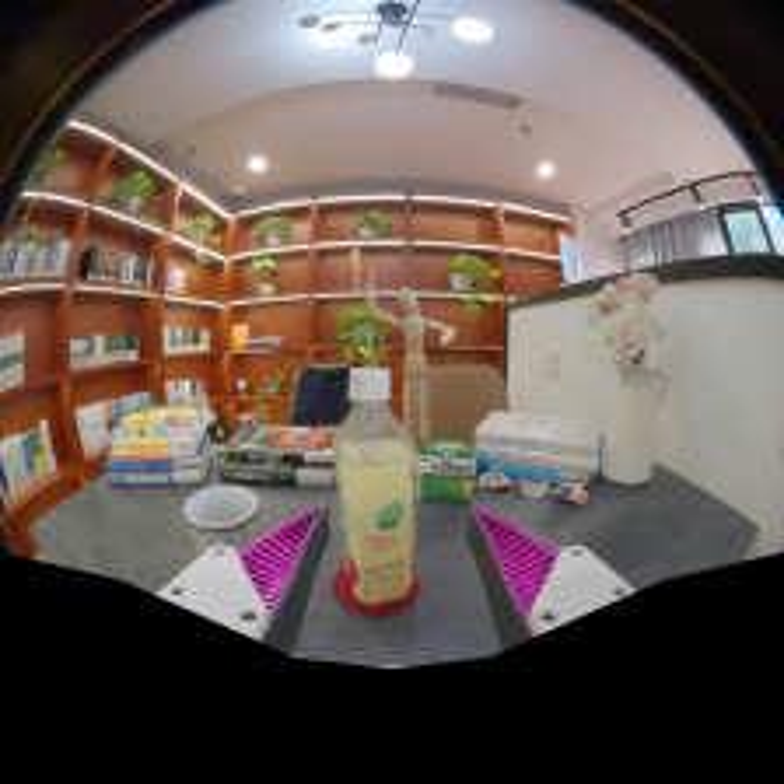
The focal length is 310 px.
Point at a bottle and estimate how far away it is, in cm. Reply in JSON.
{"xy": [379, 509], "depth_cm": 21.5}
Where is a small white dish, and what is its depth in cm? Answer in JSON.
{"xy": [222, 509], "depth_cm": 25.9}
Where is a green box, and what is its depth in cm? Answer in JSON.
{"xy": [449, 463], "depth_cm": 41.7}
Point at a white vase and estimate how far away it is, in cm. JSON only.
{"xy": [628, 386], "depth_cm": 39.9}
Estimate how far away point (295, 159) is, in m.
1.726
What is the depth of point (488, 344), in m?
2.469
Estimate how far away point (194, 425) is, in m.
0.497
